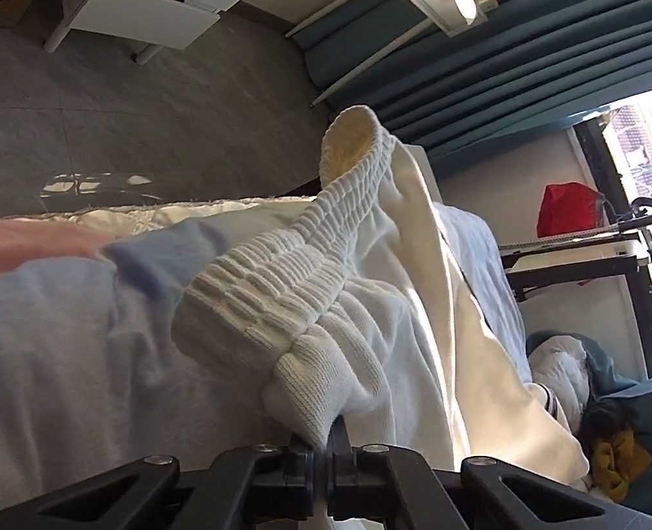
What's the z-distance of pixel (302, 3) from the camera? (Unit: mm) 1769 mm
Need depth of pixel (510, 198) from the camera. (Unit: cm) 170.8 cm
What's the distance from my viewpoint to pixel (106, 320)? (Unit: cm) 20.6 cm
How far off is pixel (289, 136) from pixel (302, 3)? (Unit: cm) 61.4 cm
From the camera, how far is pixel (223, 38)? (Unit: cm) 156.4 cm
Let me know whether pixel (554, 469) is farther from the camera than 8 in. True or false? True
